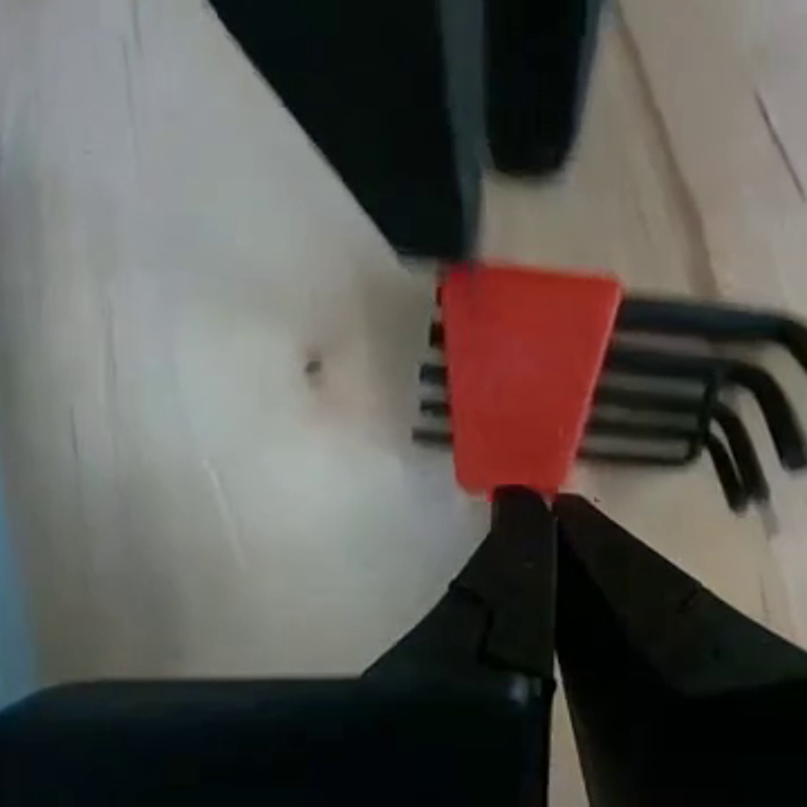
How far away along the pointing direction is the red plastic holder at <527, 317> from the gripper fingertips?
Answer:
16 mm
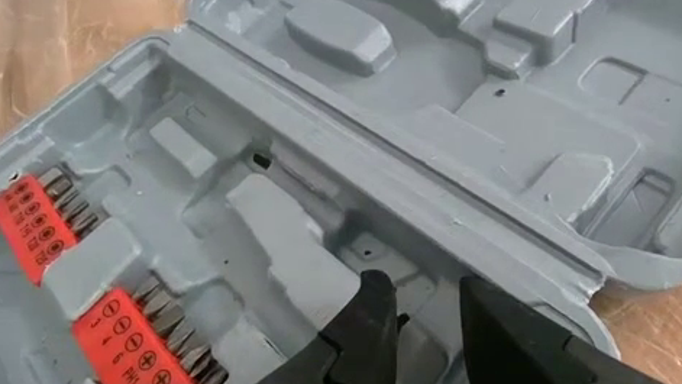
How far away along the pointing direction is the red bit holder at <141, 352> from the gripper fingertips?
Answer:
11 mm
